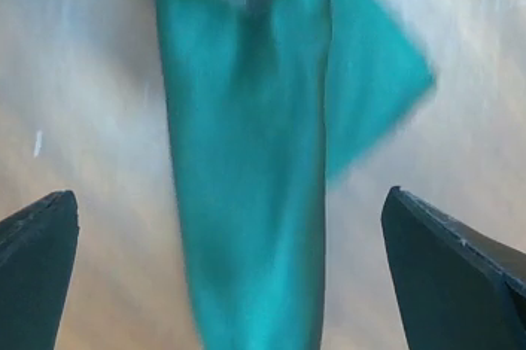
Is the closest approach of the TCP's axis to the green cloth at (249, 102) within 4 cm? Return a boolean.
True

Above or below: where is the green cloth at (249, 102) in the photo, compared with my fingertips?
Above

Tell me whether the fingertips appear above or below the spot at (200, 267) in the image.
Above

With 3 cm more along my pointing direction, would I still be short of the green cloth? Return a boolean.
True

